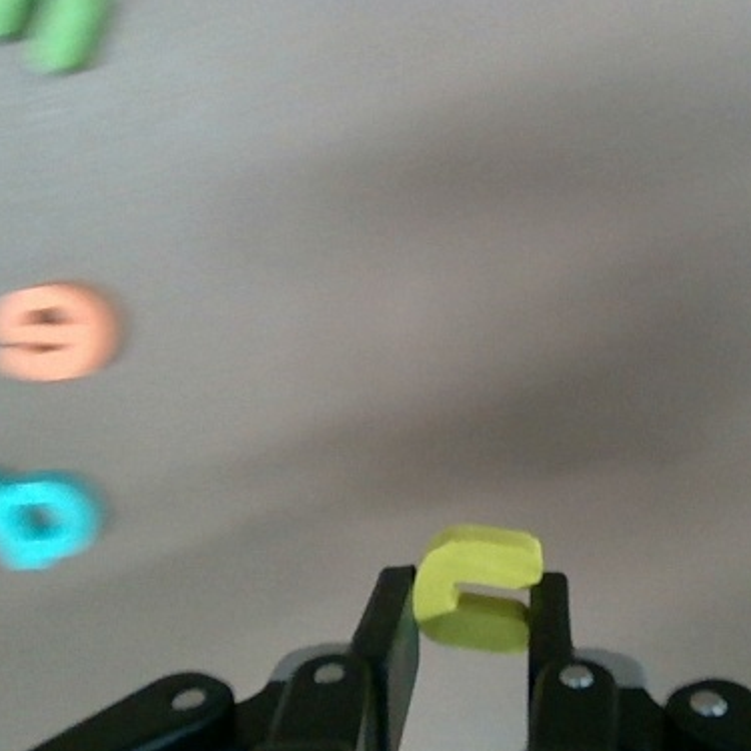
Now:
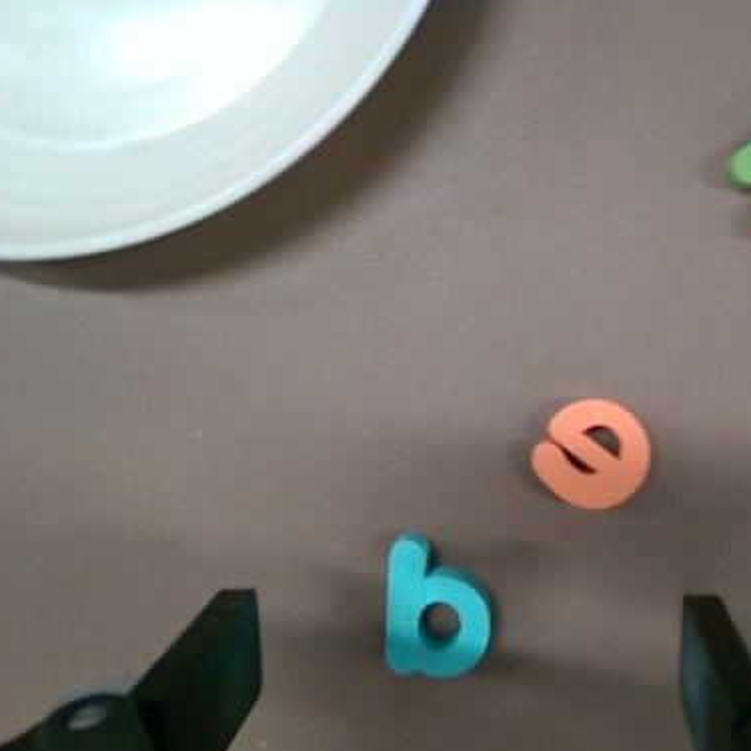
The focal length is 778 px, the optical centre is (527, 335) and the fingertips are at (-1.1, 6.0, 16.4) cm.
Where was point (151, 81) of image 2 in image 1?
out of view
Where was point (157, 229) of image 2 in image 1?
out of view
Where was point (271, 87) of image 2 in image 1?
out of view
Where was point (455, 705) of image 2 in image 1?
[107, 561]
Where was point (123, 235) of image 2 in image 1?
out of view
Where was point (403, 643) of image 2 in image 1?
[16, 547]
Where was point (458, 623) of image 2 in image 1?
[57, 511]
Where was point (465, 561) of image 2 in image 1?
[21, 466]
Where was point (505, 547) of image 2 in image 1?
[37, 437]
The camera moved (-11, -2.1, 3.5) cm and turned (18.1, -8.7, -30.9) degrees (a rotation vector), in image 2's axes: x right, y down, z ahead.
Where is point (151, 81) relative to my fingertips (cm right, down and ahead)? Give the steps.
In image 1: out of view, so can't triangulate
Estimated depth: about 18.6 cm
Right of the camera: about -9.1 cm
Down from the camera: about -6.2 cm
Offset = (right, down, depth) - fingertips = (-9.1, -6.2, 18.6) - (-1.1, 6.0, 16.4) = (-8.0, -12.2, 2.2) cm
Between the fingers? no
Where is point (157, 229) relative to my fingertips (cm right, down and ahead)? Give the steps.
In image 1: out of view, so can't triangulate
Estimated depth: about 16.3 cm
Right of the camera = (x - centre x) * depth / focal length = (157 - 527) * 16.3 / 778 = -7.8 cm
Down from the camera = (y - centre y) * depth / focal length = (229 - 335) * 16.3 / 778 = -2.2 cm
Offset = (right, down, depth) - fingertips = (-7.8, -2.2, 16.3) - (-1.1, 6.0, 16.4) = (-6.7, -8.2, -0.1) cm
Between the fingers? no
